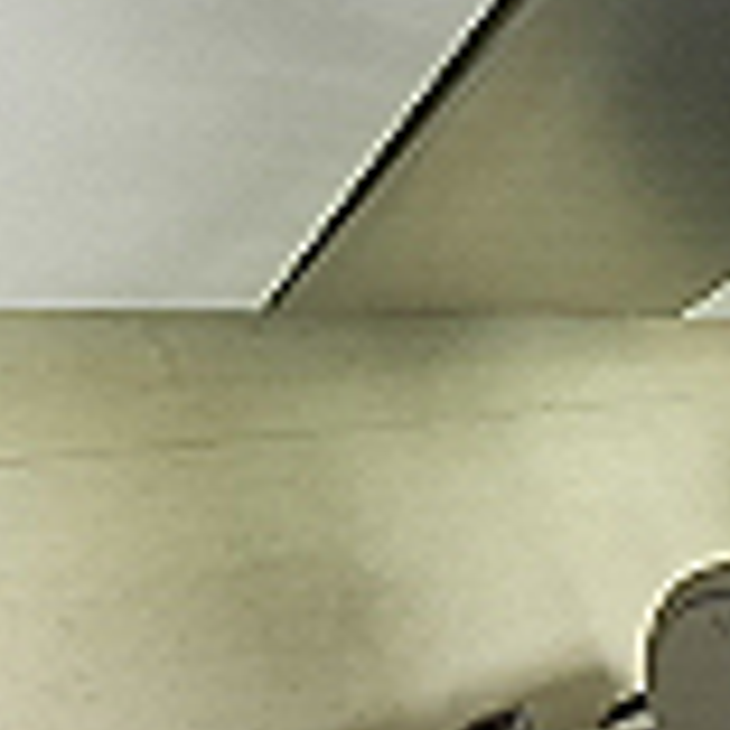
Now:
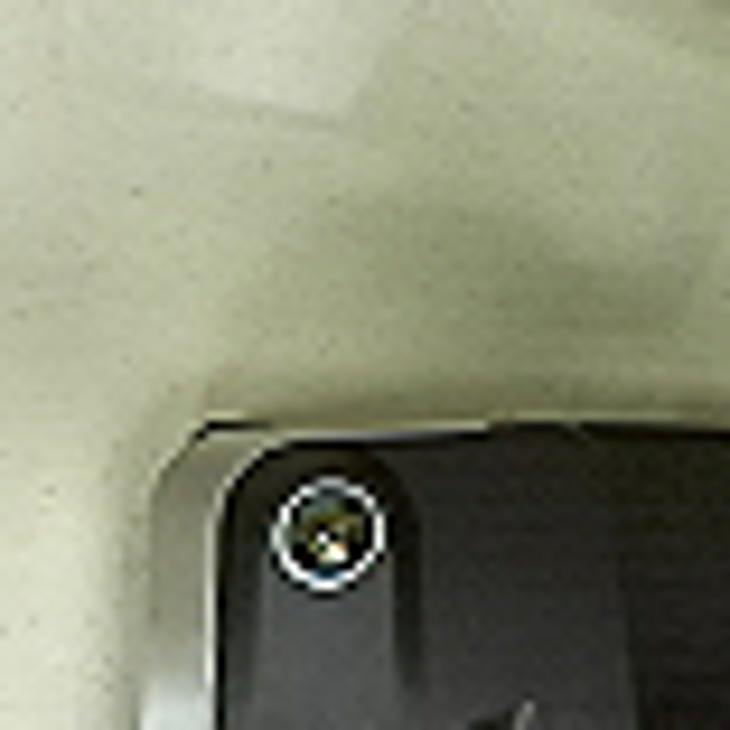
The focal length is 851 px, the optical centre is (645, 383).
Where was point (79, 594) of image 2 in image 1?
out of view
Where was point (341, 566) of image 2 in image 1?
out of view
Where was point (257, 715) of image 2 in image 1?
out of view
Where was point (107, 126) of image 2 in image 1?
out of view
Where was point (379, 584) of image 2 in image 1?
out of view
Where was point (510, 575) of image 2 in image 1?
out of view
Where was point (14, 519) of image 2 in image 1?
out of view
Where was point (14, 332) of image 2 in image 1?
out of view
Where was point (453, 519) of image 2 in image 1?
out of view
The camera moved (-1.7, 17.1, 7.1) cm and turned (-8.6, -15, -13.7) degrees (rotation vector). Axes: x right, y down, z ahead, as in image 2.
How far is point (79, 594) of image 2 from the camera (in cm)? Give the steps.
Match in image 1: out of view, so can't triangulate
Depth by eye ≈ 61.6 cm
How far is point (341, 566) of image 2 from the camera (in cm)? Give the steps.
Match in image 1: out of view, so can't triangulate
Depth by eye ≈ 43.6 cm
